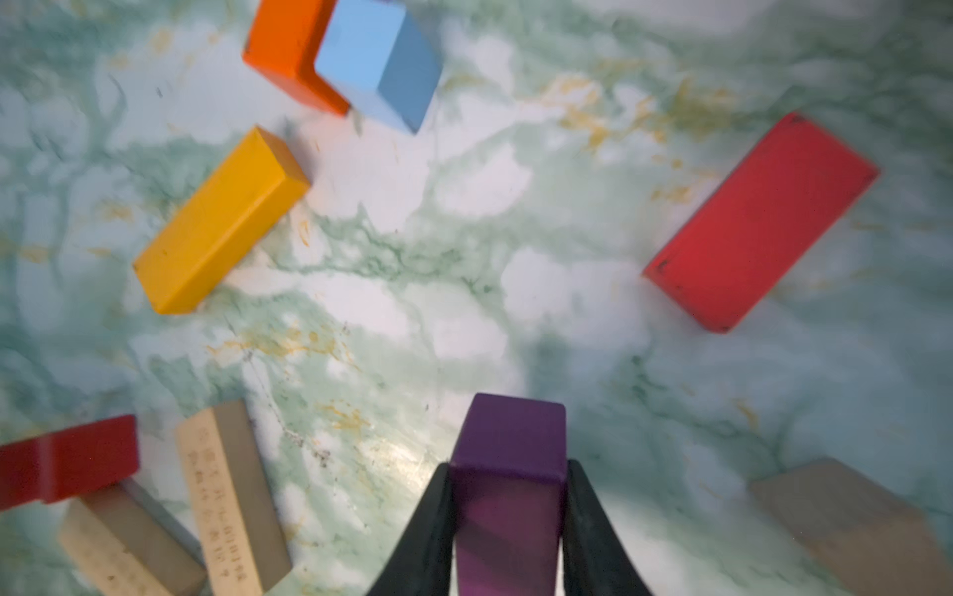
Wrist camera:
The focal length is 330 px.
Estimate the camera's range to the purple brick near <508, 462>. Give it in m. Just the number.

0.082

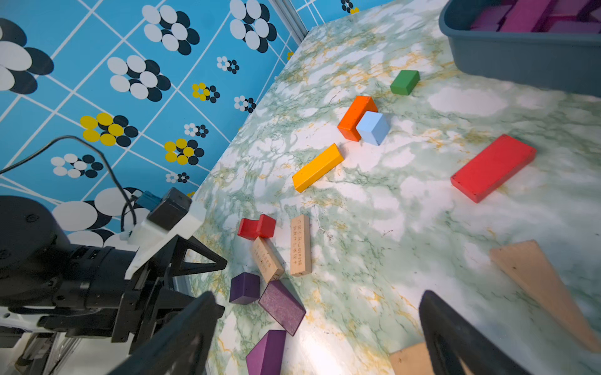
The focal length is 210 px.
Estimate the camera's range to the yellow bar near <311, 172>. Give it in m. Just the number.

0.327

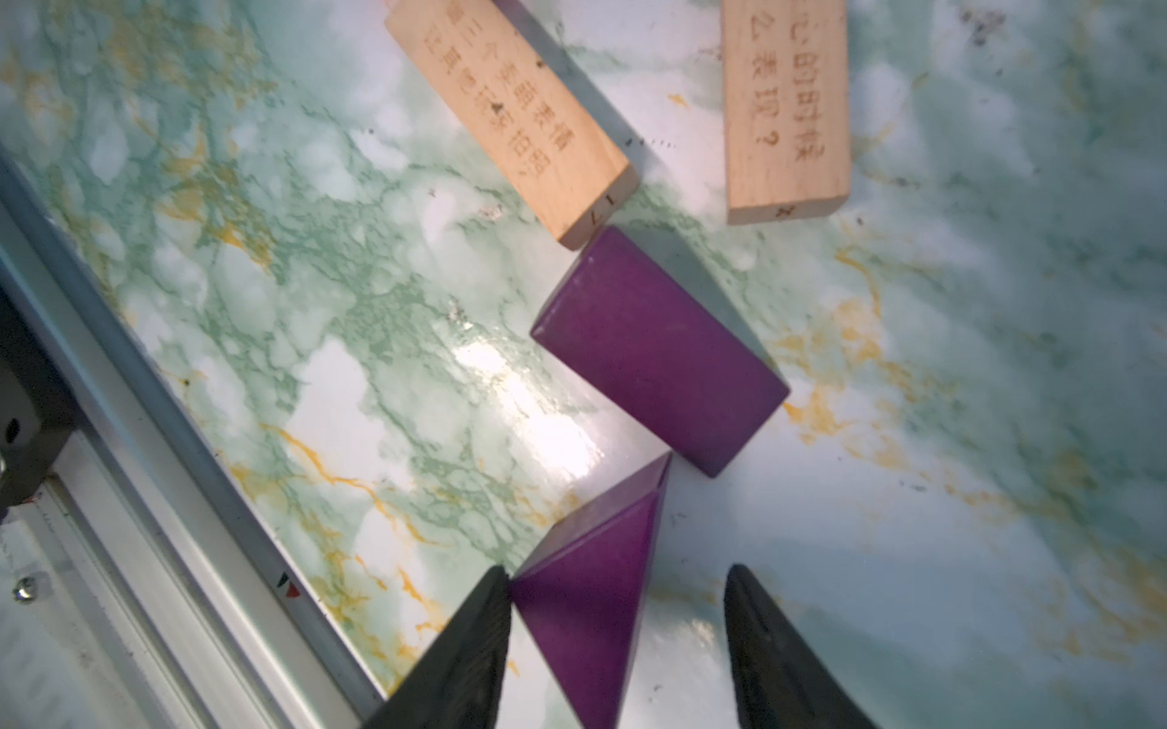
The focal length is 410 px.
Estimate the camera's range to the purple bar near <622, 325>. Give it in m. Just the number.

0.093

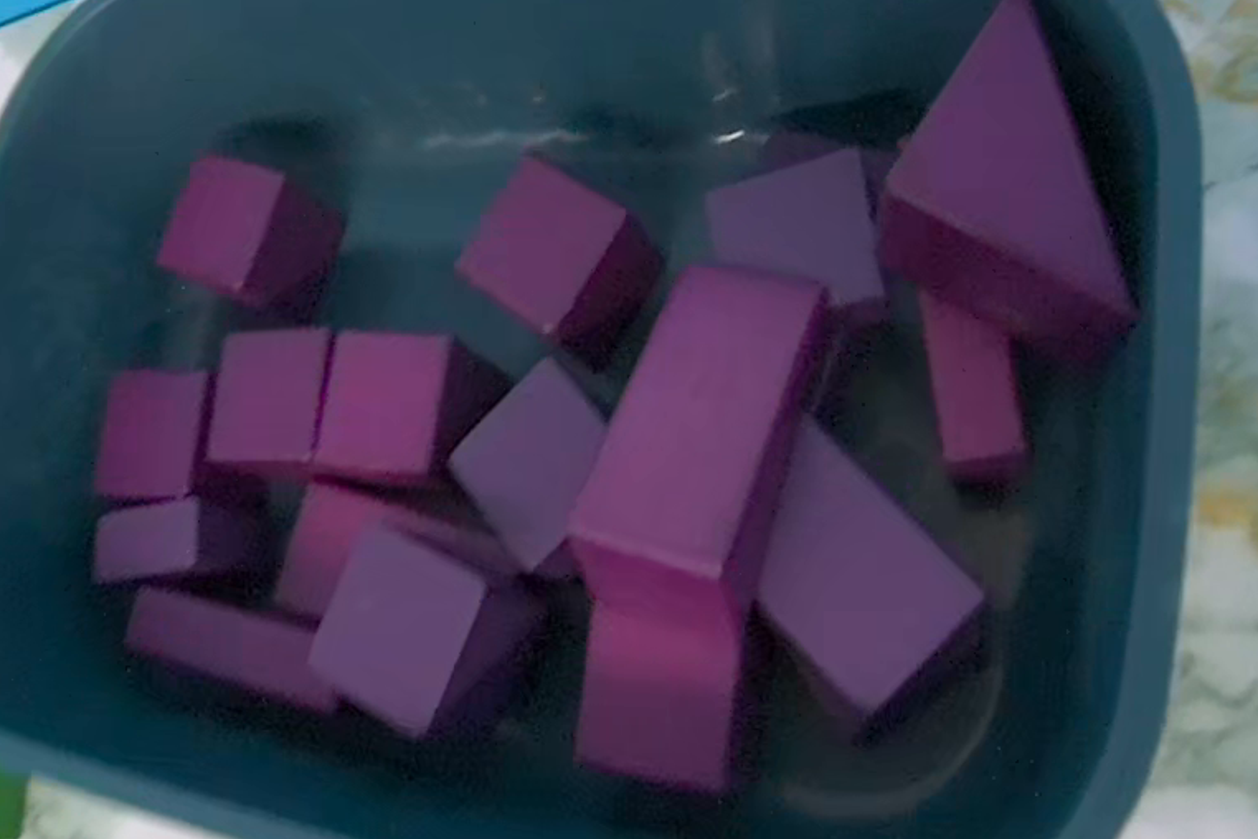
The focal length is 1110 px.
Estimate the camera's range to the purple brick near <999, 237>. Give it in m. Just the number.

0.170

